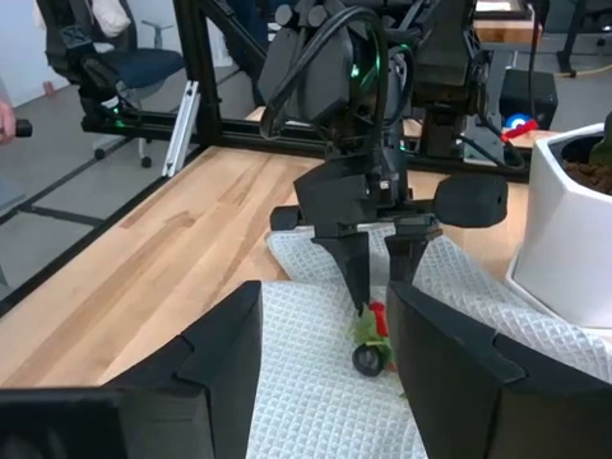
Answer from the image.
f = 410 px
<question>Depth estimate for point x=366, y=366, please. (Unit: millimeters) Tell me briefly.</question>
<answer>From the viewpoint of this photo, point x=366, y=366 is 315 mm away.</answer>
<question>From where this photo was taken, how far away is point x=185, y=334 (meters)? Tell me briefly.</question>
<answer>The depth of point x=185, y=334 is 0.076 m.</answer>
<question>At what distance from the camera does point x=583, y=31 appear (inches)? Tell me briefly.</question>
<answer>The distance from the camera to point x=583, y=31 is 147.0 in.</answer>
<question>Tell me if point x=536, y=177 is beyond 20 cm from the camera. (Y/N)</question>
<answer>Y</answer>
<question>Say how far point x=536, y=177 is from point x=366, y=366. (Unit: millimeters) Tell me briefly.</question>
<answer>The 3D distance between point x=536, y=177 and point x=366, y=366 comes to 197 mm.</answer>
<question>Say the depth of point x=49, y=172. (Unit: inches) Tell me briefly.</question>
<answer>Looking through the camera, point x=49, y=172 is about 97.0 in away.</answer>
